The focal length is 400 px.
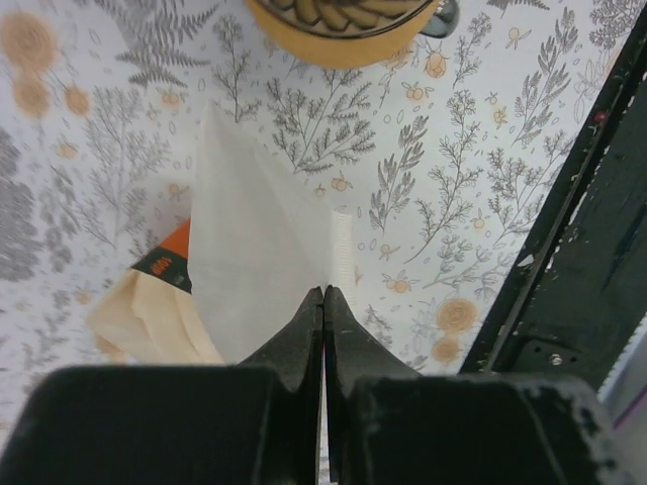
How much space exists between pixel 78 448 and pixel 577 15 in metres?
0.41

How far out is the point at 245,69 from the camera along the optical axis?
328 mm

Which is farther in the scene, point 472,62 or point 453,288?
point 453,288

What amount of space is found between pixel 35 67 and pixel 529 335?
0.52 m

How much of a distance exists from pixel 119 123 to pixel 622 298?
1.630 ft

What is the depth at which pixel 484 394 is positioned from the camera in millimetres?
32

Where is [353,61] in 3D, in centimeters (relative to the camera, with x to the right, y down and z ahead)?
(1.4, -10.6, 22.8)

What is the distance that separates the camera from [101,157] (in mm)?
351

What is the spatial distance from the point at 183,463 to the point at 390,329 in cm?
38.8

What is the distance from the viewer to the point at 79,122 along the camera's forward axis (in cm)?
34.2

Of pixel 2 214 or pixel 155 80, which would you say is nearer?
pixel 155 80

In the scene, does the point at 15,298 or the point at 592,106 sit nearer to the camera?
the point at 592,106

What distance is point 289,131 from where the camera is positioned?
0.34 m

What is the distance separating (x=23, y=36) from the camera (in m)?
0.32

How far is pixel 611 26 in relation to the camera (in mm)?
315

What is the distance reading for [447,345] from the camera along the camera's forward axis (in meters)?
0.41

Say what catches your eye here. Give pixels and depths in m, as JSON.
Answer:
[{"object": "orange packet", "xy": [167, 265], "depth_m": 0.264}, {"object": "filter", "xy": [253, 263], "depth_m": 0.169}]

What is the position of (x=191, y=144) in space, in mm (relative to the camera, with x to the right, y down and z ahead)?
(-121, -87, 347)
